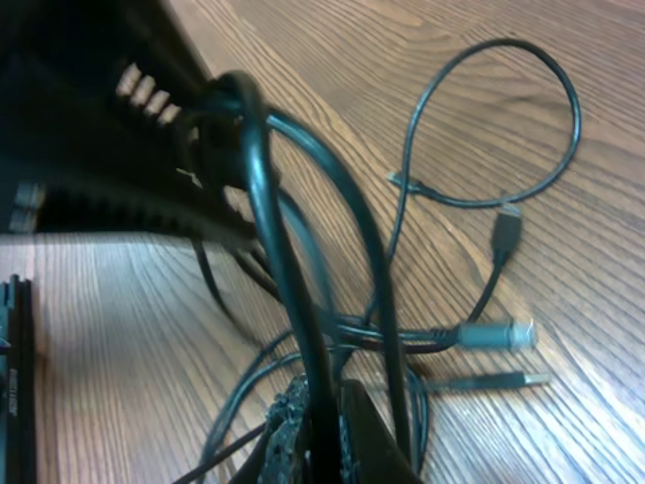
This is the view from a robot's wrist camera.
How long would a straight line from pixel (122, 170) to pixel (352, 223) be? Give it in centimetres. Roughly 23.5 centimetres.
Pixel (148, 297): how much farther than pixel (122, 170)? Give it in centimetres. Close to 28.2 centimetres.
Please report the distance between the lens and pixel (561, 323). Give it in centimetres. 23.5 centimetres.
